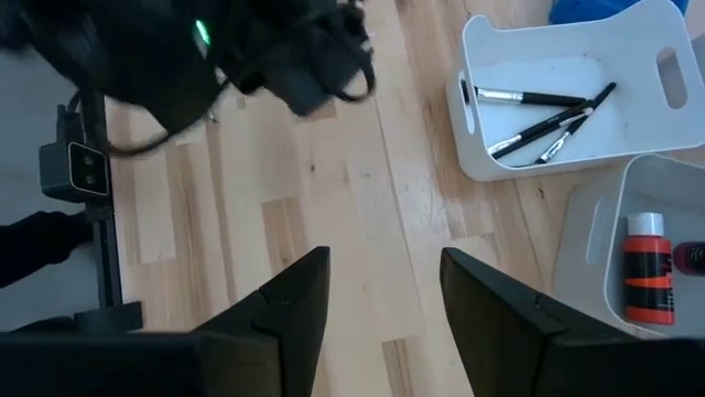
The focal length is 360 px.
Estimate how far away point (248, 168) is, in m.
0.358
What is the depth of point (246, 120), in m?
0.366
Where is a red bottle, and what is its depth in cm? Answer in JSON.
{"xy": [647, 247], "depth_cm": 32.4}
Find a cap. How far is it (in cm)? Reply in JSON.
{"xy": [644, 222], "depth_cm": 33.1}
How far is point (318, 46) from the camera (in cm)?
19.4
